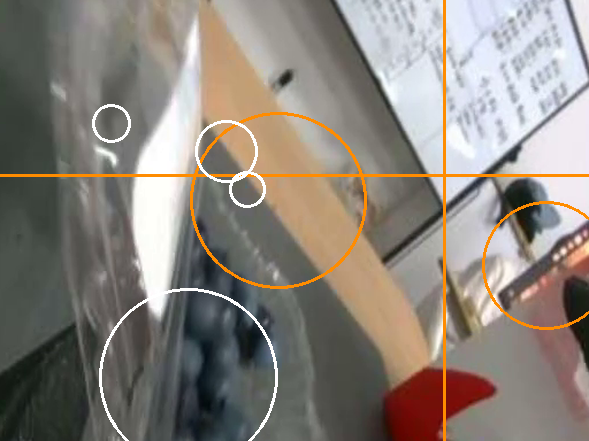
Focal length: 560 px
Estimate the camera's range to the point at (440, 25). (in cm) 272
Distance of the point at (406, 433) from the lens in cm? 47
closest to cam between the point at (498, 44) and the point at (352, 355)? point at (352, 355)
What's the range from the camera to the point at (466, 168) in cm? 315
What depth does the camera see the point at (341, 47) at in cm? 304
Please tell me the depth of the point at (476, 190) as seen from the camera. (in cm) 322
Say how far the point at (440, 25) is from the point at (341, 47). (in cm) 55
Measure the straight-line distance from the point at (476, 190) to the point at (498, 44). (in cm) 66
